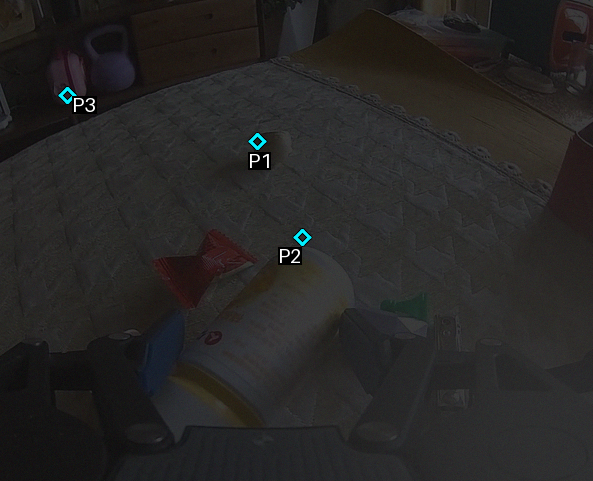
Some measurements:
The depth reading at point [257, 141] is 29.9 cm.
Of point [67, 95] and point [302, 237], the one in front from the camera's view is point [302, 237].
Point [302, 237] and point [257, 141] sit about 9.7 cm from each other.
